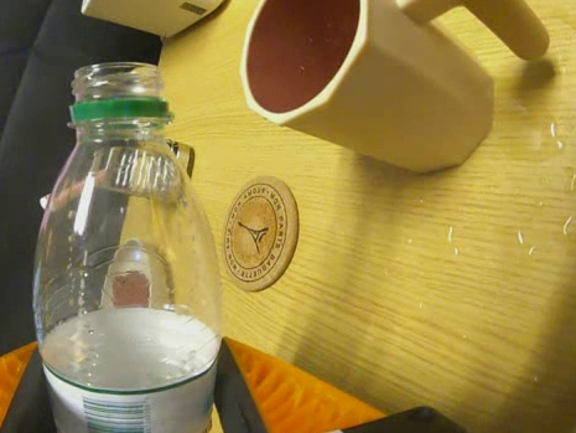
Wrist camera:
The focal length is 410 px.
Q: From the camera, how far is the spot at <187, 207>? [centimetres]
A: Approximately 11cm.
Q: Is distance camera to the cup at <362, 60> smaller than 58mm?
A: Nope.
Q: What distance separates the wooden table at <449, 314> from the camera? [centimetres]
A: Approximately 19cm.
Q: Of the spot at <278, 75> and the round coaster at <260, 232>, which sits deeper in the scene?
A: The round coaster at <260, 232>.
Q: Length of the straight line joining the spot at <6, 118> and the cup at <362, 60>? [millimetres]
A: Approximately 621mm.
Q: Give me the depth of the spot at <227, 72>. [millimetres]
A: Approximately 401mm.
